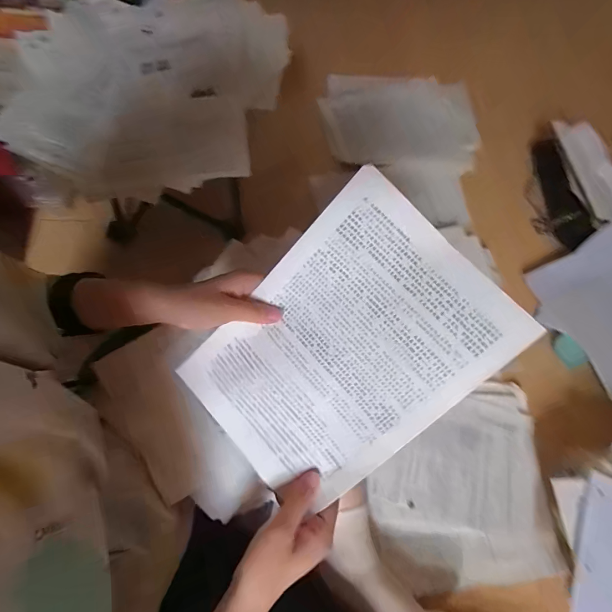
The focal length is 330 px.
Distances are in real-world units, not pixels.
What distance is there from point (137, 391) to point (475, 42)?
3.618 ft

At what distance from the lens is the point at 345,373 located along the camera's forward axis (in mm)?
308

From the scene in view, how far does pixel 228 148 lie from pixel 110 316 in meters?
0.243

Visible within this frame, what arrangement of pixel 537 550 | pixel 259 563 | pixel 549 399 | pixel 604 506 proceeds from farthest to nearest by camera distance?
pixel 549 399
pixel 537 550
pixel 604 506
pixel 259 563

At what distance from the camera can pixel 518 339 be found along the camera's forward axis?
0.261 metres

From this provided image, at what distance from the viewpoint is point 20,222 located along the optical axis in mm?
708

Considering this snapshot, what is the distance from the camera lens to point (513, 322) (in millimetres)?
263

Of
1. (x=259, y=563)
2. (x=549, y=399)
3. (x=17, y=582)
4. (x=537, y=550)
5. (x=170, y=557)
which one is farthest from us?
(x=549, y=399)

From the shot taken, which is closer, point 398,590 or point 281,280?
point 281,280

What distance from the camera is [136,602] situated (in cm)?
32.4

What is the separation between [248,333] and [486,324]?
0.211 metres

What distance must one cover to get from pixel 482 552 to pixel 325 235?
0.519 meters

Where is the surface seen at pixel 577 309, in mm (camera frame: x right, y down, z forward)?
(520, 6, 639)

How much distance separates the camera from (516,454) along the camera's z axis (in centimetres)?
53.2

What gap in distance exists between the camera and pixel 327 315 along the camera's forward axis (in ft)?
1.029

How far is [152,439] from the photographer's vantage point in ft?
1.355

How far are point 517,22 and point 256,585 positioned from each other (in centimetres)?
123.4

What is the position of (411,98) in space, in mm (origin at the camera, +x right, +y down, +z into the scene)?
(278, -550, 885)

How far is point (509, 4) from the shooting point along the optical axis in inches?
31.53

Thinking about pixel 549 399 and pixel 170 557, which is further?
pixel 549 399

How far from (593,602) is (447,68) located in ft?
3.605

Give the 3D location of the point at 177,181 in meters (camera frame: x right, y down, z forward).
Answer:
(-0.160, -0.155, 0.415)

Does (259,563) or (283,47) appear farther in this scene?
(283,47)
